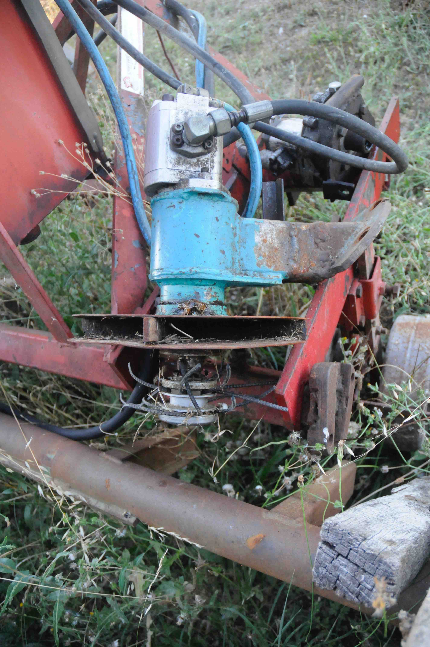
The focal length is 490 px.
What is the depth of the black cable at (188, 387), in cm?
68.0
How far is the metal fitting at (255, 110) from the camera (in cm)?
68.5
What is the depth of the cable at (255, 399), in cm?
69.5
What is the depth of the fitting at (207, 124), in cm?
66.0
